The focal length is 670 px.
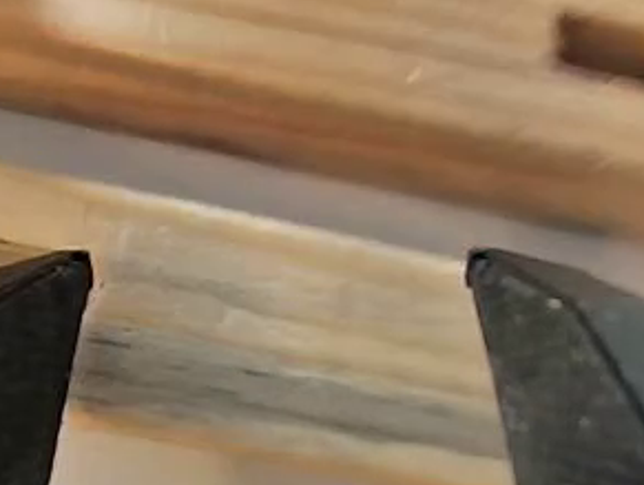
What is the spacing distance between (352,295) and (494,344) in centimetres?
2.9

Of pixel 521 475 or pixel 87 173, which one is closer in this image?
pixel 521 475

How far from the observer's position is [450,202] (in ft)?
0.450

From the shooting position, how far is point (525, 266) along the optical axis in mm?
87

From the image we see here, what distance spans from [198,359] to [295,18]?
2.44 inches

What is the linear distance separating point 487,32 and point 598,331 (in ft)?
0.254

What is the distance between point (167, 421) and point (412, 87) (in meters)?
0.070

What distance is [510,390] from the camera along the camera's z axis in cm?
8.7

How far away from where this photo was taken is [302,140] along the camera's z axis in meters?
0.125

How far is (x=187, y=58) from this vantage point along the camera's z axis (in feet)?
0.369

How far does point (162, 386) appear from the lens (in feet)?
0.333

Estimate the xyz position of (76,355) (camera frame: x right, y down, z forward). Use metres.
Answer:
(-0.037, 0.017, 0.100)

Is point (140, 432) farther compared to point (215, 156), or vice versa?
point (215, 156)

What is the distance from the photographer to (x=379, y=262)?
116 mm

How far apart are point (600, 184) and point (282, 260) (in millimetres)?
64

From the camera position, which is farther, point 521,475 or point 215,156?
point 215,156

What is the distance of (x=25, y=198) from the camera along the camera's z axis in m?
0.106

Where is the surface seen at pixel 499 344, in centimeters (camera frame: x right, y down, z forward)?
(2.3, 1.3, 8.9)

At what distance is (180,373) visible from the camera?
0.337 ft

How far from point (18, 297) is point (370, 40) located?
0.076m

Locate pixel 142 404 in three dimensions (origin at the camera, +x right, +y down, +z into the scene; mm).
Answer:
(-27, 24, 100)
